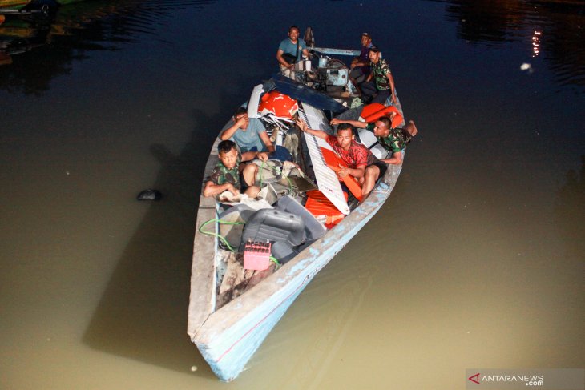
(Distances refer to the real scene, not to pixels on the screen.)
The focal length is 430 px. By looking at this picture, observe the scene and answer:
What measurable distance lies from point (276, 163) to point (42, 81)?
6756 mm

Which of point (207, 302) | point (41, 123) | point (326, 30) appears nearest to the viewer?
point (207, 302)

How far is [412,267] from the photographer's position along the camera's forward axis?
5363mm

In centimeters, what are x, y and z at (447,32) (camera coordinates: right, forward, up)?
(492, 1352, 517)

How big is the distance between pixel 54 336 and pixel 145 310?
0.89 m

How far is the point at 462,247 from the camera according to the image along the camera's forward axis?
225 inches

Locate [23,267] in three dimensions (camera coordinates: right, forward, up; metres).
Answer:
(-3.14, 4.98, -0.84)

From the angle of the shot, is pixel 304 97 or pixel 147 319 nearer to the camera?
pixel 147 319

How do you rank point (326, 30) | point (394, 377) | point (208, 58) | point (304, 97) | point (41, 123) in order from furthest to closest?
1. point (326, 30)
2. point (208, 58)
3. point (41, 123)
4. point (304, 97)
5. point (394, 377)

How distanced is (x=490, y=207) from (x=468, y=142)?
198 centimetres

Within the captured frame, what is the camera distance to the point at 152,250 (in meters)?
5.31

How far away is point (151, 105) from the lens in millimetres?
8414

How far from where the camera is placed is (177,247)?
5.36 m

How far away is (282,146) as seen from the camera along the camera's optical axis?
18.7ft

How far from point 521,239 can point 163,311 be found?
478 cm

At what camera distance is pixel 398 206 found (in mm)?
6352

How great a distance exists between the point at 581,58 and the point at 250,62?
9.52m

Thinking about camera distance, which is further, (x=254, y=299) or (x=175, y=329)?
(x=175, y=329)

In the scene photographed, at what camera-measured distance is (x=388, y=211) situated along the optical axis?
6.23 meters

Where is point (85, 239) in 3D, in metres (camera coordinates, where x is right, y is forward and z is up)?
(-2.63, 5.39, -0.57)

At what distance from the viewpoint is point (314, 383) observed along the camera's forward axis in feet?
13.4

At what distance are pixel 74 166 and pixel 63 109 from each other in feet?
6.95

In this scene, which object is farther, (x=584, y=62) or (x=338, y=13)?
(x=338, y=13)
